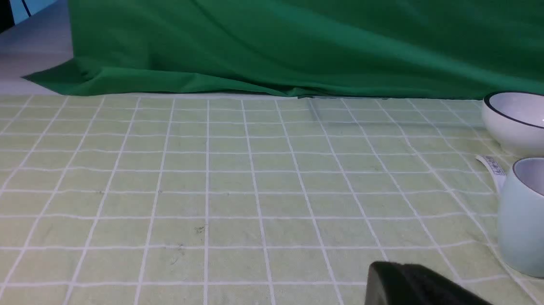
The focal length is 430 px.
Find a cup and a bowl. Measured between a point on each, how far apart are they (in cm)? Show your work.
Cup: pixel (519, 185), depth ≈ 31.4 cm
Bowl: pixel (512, 108), depth ≈ 52.7 cm
Offset across the image ≈ 15.8 cm
Depth offset = 52.7 - 31.4 = 21.3 cm
Straight-line distance = √(offset across the image² + depth offset²) = √(15.8² + 21.3²) = 26.5 cm
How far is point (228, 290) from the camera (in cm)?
31.2
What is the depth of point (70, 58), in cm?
73.3
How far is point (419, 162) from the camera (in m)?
0.481
